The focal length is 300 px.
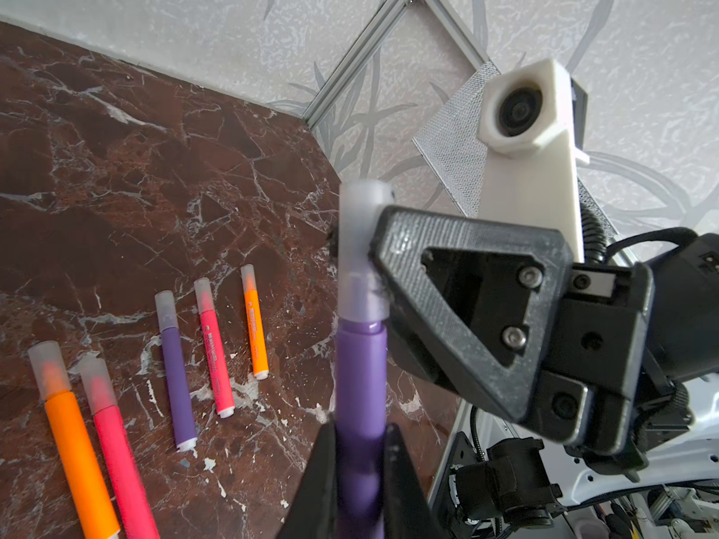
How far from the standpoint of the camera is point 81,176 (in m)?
0.305

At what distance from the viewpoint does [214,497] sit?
254mm

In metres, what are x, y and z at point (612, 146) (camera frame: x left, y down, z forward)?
(-0.461, -0.209, 0.546)

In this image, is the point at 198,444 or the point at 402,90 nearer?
the point at 198,444

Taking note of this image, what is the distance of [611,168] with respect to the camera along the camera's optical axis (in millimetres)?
551

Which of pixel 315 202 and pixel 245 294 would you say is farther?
pixel 315 202

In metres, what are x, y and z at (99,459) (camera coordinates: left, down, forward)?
(0.187, 0.128, 0.219)

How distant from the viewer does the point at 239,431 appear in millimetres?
292

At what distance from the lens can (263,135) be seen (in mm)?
585

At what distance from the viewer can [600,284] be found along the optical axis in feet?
0.376

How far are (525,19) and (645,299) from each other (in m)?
0.682

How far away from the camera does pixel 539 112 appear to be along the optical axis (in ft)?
0.430

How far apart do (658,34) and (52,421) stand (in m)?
0.885

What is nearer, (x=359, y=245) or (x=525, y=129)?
(x=359, y=245)

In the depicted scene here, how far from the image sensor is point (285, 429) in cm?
32.6

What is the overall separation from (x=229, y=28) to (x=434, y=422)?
723mm

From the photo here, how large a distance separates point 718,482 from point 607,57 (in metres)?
0.596
